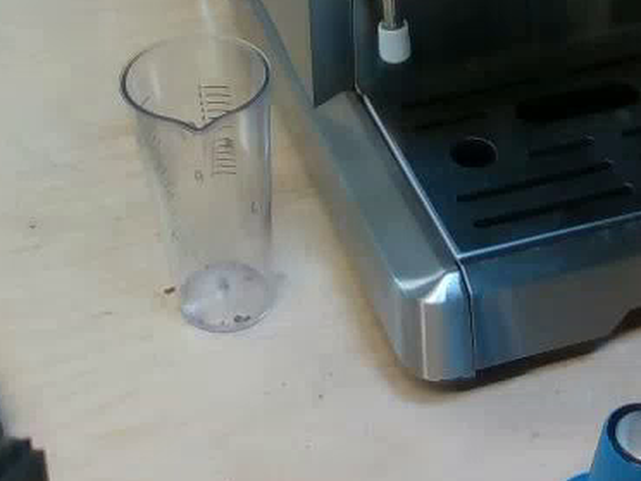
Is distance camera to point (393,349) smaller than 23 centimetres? Nope.
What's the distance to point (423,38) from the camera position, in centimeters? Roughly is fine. Roughly 45 centimetres.
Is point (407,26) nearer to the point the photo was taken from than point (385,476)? Nope.
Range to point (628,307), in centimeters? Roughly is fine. Roughly 40 centimetres.
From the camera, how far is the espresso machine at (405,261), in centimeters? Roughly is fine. Roughly 39 centimetres.
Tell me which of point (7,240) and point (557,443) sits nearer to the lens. Point (557,443).
